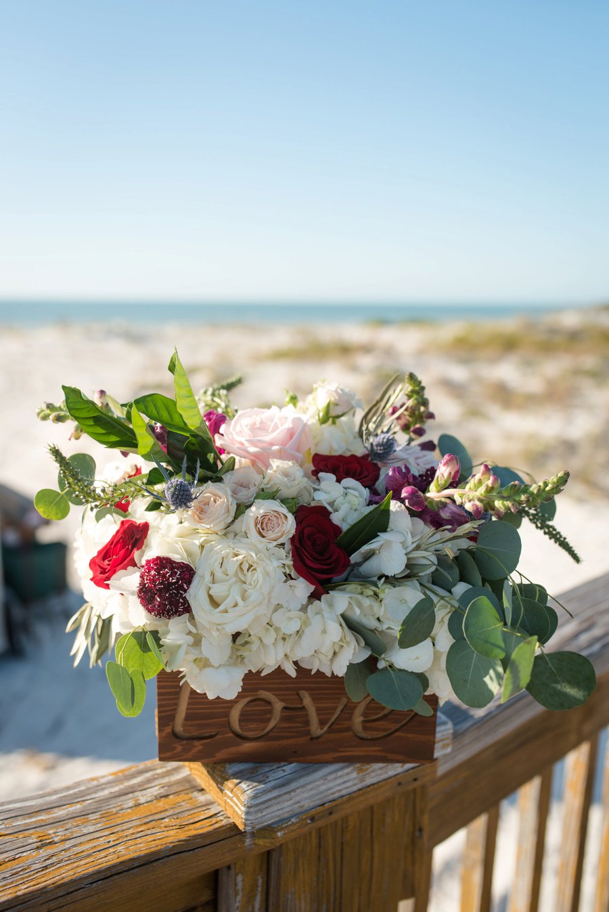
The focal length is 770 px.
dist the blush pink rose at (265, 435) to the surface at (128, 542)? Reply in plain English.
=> Best guess: 15.2 centimeters.
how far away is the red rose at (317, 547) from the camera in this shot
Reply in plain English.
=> Depth: 63.2 centimeters.
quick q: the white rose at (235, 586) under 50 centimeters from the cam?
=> no
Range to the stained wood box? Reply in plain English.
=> Depth: 70.4 centimeters.
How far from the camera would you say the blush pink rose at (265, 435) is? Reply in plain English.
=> The blush pink rose at (265, 435) sits about 69.4 centimeters away.
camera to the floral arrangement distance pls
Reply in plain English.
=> It's about 63.1 centimeters away.
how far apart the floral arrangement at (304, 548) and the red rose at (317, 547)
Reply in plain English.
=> About 1.1 centimeters, straight-line.
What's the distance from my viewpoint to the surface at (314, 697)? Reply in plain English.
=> The camera is 69.0 centimeters from the surface at (314, 697).
